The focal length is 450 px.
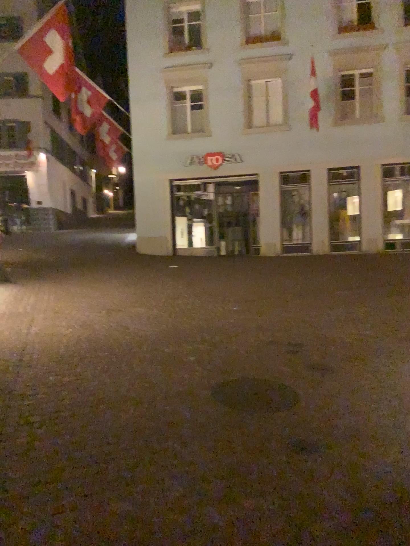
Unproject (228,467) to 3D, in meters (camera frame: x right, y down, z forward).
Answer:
(0.14, 1.18, 2.67)

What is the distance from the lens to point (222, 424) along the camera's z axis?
10.5 feet

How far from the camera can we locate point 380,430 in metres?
3.12

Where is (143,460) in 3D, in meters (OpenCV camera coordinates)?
(-0.37, 1.17, 2.74)

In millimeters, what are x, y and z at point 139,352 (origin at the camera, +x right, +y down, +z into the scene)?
(-689, 897, 4801)

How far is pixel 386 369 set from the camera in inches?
166

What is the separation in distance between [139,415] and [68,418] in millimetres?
506

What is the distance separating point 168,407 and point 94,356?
1.46 meters

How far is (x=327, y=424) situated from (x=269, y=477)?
2.69 feet

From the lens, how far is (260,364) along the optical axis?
4395 millimetres

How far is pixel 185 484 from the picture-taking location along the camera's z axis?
8.22 ft

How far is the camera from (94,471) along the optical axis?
263cm

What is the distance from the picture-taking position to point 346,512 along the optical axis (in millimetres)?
2262

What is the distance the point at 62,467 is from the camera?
2.67 m

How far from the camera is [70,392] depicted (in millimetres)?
3746
